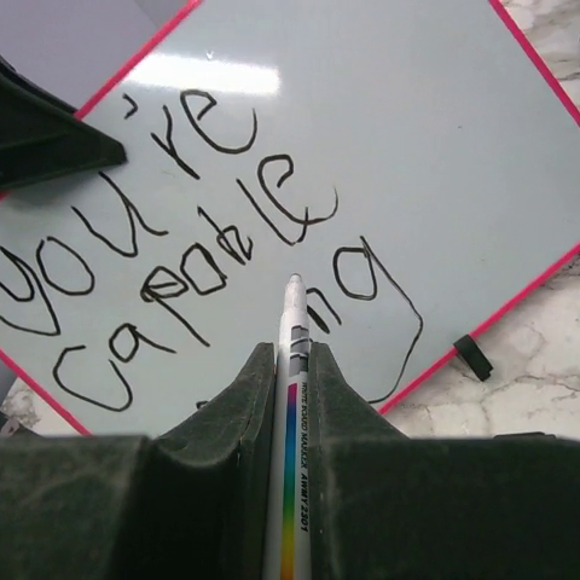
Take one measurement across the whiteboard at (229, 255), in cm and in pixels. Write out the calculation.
Actual size ~ 41.6 cm
Endpoints: (52, 403), (510, 22)
Apparent size = sqrt((510 - 52)**2 + (403 - 22)**2) = 596 px
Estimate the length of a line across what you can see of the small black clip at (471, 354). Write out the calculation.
Actual size ~ 3.2 cm
Endpoints: (460, 340), (489, 376)
Apparent size = sqrt((489 - 460)**2 + (376 - 340)**2) = 46 px
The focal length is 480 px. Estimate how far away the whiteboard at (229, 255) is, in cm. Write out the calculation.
Depth = focal length * actual size / apparent size = 480 * 41.6 / 596 = 33.5 cm
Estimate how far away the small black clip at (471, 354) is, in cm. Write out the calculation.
Depth = focal length * actual size / apparent size = 480 * 3.2 / 46 = 33.4 cm
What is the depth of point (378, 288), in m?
0.335
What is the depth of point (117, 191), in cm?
32.1
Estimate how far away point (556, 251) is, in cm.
32.2
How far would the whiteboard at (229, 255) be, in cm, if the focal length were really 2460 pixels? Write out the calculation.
Depth = focal length * actual size / apparent size = 2460 * 41.6 / 596 = 171.7 cm
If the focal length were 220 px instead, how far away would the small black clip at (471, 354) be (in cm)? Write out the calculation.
Depth = focal length * actual size / apparent size = 220 * 3.2 / 46 = 15.3 cm
